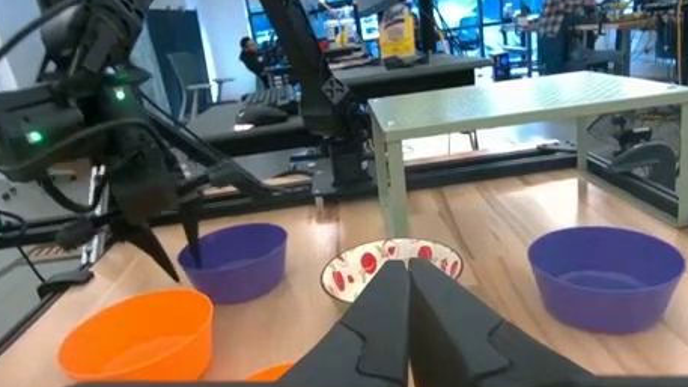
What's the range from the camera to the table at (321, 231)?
Approximately 652 mm
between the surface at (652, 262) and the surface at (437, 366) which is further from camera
The surface at (652, 262)
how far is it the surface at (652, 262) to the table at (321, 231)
Approximately 381 mm
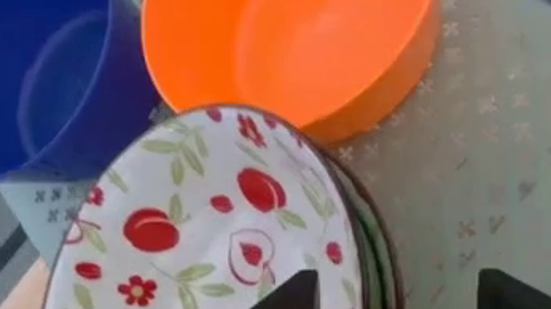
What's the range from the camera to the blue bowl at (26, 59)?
Approximately 310 mm
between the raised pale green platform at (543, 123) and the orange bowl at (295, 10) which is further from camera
The orange bowl
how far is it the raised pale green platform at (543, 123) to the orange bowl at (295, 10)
Approximately 119 mm
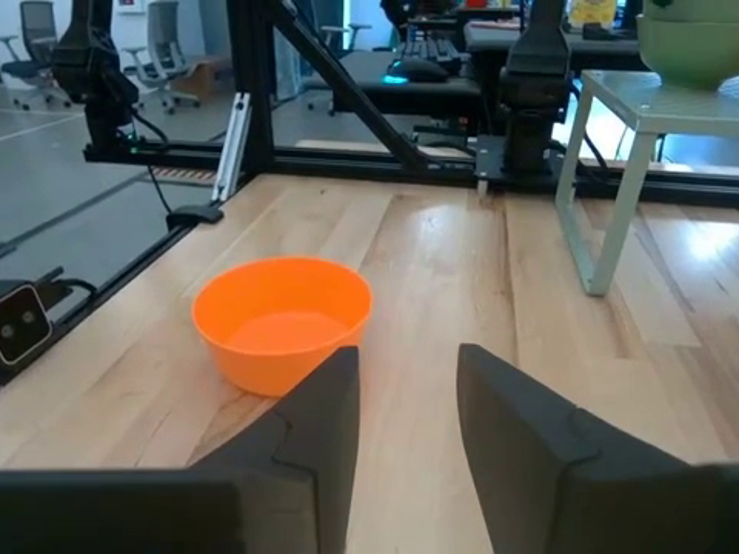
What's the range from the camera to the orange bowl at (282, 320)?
Approximately 386 mm
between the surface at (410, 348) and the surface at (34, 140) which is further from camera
The surface at (34, 140)
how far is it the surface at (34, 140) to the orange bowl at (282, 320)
Approximately 4006 mm
